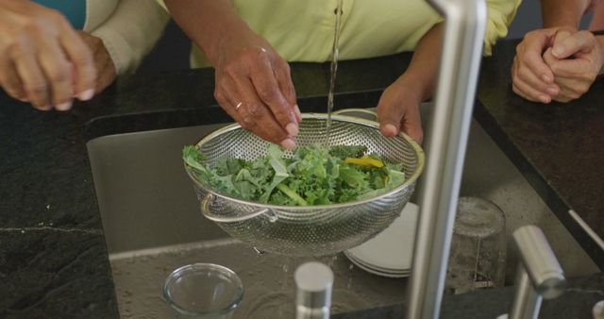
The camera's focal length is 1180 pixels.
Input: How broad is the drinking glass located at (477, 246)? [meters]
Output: 0.06 m
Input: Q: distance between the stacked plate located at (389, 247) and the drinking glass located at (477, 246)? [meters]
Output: 0.13 m
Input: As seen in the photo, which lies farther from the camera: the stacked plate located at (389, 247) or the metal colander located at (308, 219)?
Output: the stacked plate
